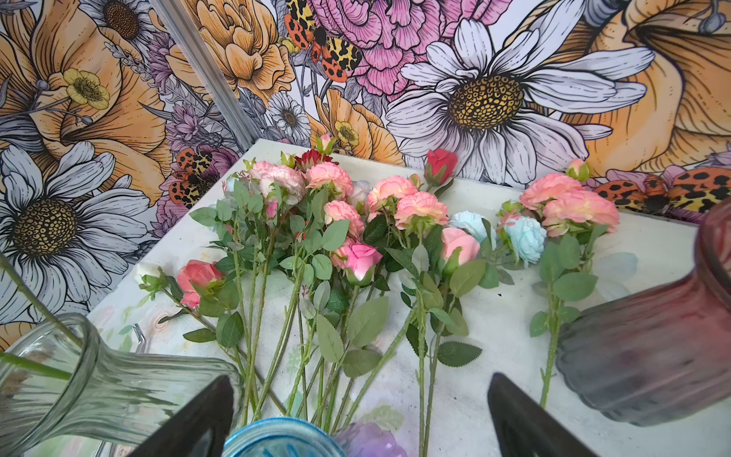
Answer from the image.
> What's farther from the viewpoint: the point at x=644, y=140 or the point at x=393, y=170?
The point at x=393, y=170
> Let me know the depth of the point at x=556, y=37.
11.6 inches
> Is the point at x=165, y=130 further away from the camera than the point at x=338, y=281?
Yes
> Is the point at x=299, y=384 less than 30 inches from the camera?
Yes
